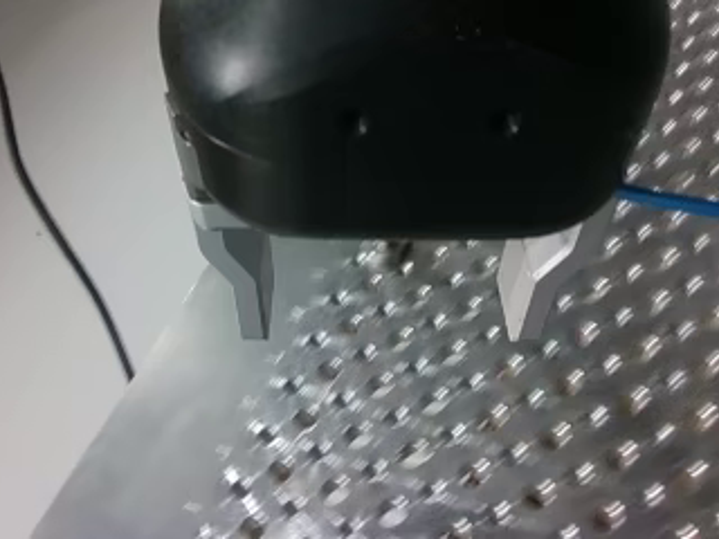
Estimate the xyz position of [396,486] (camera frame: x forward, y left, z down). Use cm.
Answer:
(21.8, -1.2, 7.0)

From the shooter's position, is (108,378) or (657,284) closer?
(657,284)

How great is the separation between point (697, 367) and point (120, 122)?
1.515m

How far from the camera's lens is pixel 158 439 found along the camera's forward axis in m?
0.241

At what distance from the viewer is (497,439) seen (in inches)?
8.75

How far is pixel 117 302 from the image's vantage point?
3.927ft

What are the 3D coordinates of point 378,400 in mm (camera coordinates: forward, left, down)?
(237, -7, 46)

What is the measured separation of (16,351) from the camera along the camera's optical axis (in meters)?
1.158

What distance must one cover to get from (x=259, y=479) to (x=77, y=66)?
68.26 inches

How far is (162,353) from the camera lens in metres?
0.263

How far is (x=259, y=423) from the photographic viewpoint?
9.39 inches

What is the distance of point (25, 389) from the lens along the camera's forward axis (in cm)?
110.3

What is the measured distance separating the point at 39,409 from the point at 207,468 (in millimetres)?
972

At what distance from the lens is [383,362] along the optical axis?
0.809 ft

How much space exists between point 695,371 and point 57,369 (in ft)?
3.580

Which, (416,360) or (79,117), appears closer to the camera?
(416,360)

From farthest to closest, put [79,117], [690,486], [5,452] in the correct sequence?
[79,117]
[5,452]
[690,486]

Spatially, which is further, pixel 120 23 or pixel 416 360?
pixel 120 23

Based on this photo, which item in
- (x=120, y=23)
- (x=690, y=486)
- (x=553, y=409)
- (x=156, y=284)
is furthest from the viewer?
(x=120, y=23)

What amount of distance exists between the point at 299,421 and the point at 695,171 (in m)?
0.184

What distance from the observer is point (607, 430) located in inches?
8.61

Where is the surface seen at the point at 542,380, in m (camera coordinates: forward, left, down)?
(0.232, -0.062, 0.038)

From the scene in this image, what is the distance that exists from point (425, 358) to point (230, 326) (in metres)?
0.078
